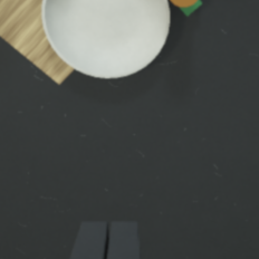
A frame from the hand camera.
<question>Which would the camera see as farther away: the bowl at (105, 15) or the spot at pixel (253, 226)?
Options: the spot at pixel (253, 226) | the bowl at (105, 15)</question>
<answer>the spot at pixel (253, 226)</answer>
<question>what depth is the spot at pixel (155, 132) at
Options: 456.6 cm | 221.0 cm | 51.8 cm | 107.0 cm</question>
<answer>51.8 cm</answer>
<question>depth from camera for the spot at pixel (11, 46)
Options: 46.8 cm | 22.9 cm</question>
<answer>46.8 cm</answer>
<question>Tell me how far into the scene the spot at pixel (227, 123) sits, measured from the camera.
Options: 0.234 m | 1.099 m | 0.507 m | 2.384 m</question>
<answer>0.507 m</answer>
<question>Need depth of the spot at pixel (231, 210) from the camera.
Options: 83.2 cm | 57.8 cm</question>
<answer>57.8 cm</answer>
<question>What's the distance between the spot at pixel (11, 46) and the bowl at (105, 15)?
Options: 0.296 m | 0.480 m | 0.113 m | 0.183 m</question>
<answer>0.113 m</answer>
